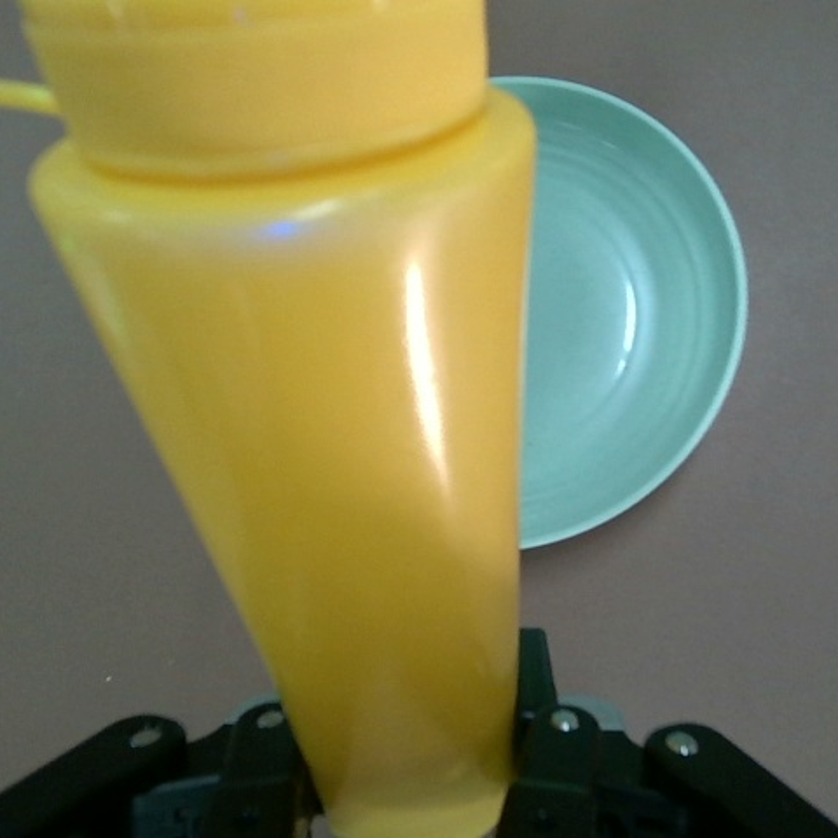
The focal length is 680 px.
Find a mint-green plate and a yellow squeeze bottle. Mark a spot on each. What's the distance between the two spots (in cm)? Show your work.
Mint-green plate: at (636, 261), depth ≈ 27.8 cm
Yellow squeeze bottle: at (283, 191), depth ≈ 5.4 cm
Offset in the image plane ≈ 9.1 cm
Depth offset = 27.8 - 5.4 = 22.4 cm
Straight-line distance = sqrt(offset in the image plane^2 + depth offset^2) = sqrt(9.1^2 + 22.4^2) = 24.2 cm
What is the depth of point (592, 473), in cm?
25.8
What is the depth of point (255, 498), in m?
0.07
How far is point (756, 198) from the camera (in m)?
0.28
